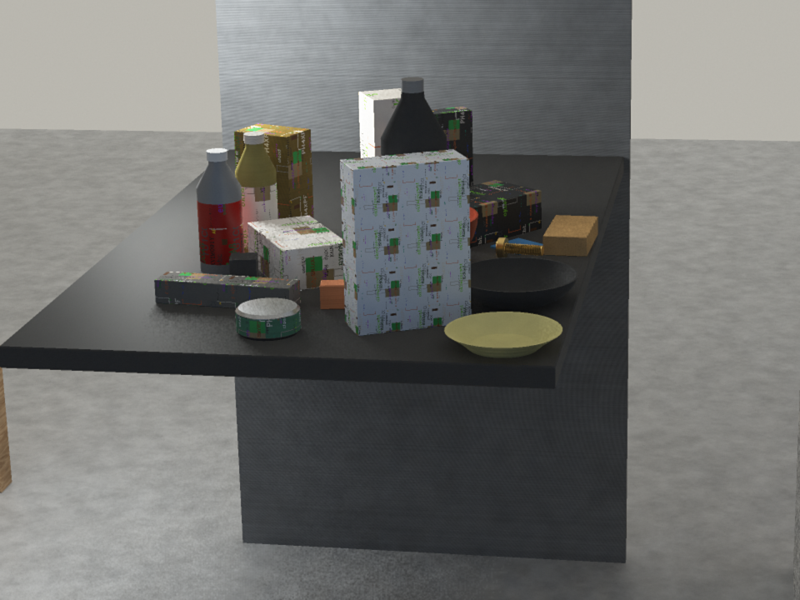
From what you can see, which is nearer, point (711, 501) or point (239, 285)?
point (239, 285)

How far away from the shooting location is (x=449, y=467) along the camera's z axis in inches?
149.12

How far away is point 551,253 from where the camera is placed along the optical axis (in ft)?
9.67

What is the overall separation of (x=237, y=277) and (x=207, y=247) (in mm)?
148

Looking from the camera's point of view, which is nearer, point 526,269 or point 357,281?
point 357,281

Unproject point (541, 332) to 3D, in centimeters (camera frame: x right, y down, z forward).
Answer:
(18.1, 4.2, 256.3)

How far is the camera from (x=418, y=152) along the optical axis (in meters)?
2.62

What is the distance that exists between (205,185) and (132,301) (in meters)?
0.21

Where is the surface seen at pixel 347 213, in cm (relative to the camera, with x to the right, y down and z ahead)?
(-6.7, -11.1, 258.3)

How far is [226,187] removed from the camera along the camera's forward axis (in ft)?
9.38

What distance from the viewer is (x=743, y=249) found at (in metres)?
5.84

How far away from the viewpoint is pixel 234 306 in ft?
8.96

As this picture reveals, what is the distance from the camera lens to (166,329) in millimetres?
2649

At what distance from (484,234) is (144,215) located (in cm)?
351.0

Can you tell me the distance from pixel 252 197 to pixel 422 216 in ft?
1.43

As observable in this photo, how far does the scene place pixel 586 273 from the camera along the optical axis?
286.1cm

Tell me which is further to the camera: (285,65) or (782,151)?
(782,151)
